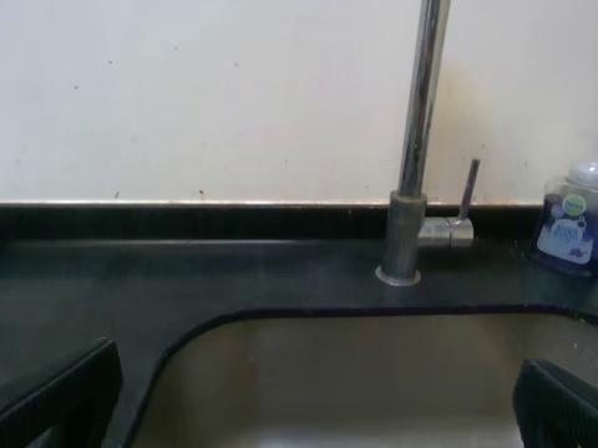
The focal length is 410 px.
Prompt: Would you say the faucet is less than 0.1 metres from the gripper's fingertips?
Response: No.

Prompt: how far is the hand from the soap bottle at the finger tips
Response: 0.383 metres.

